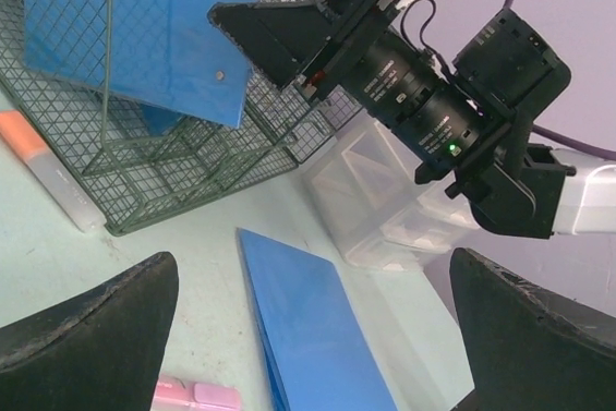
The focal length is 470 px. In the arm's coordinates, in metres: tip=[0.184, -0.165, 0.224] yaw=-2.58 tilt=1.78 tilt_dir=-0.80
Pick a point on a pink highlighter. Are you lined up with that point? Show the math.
Pink highlighter: pixel (202, 399)
Going straight down, the gripper lands: below the image
Offset right in the image ≈ 0.081 m
Offset up in the image ≈ 0.089 m
Image right, in the arm's axes = (cos(yaw), sin(yaw)) = (cos(-2.58), sin(-2.58)) = (-0.846, -0.533)
Image up, in the arm's axes = (-sin(yaw), cos(yaw)) = (0.533, -0.846)
Move = offset right * image right + offset up * image up = 0.081 * (-0.846, -0.533) + 0.089 * (0.533, -0.846) = (-0.021, -0.118) m
New position = tip + move = (0.184, -0.165) + (-0.021, -0.118) = (0.163, -0.283) m
Length of the move = sqrt((-0.021)^2 + (-0.118)^2) = 0.120 m
Lined up (within 0.02 m)? 0.120 >= 0.02, so no
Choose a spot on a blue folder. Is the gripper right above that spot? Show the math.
Blue folder: pixel (330, 394)
Going straight down, the gripper lands: below the image
Offset right in the image ≈ 0.214 m
Offset up in the image ≈ 0.157 m
Image right, in the arm's axes = (cos(yaw), sin(yaw)) = (cos(-2.58), sin(-2.58)) = (-0.846, -0.533)
Image up, in the arm's axes = (-sin(yaw), cos(yaw)) = (0.533, -0.846)
Move = offset right * image right + offset up * image up = 0.214 * (-0.846, -0.533) + 0.157 * (0.533, -0.846) = (-0.097, -0.247) m
New position = tip + move = (0.184, -0.165) + (-0.097, -0.247) = (0.087, -0.412) m
Length of the move = sqrt((-0.097)^2 + (-0.247)^2) = 0.265 m
Lined up (within 0.02 m)? 0.265 >= 0.02, so no
